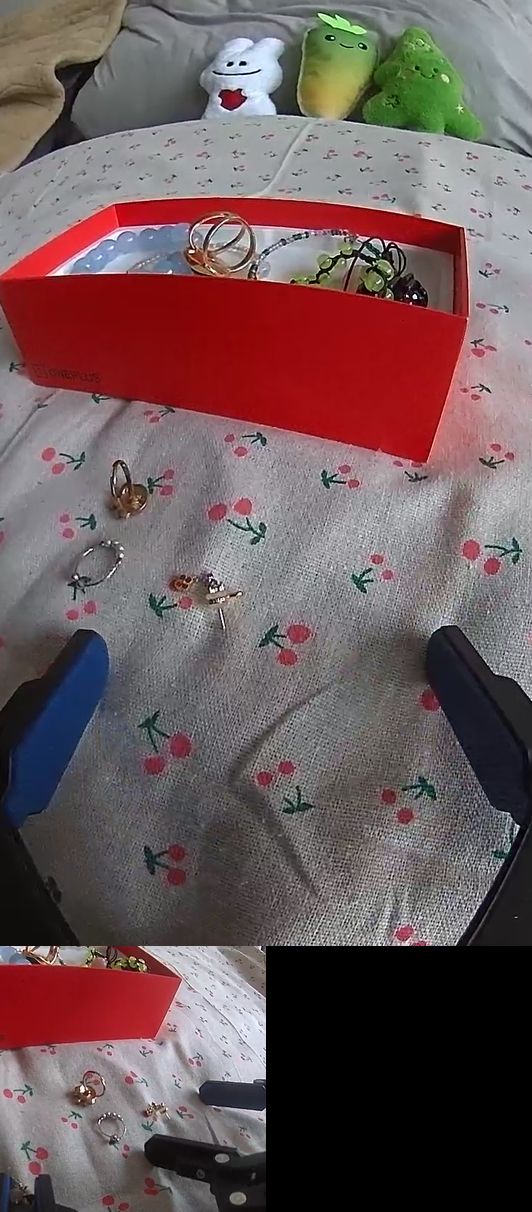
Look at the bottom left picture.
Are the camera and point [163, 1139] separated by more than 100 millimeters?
Yes

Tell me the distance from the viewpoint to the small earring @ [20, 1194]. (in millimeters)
Around 108 millimeters

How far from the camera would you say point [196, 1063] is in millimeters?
Around 248 millimeters

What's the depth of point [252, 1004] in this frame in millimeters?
Around 457 millimeters

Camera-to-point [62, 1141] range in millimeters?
Around 142 millimeters

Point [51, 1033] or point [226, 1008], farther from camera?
Point [226, 1008]

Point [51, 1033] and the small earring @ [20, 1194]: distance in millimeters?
Around 106 millimeters

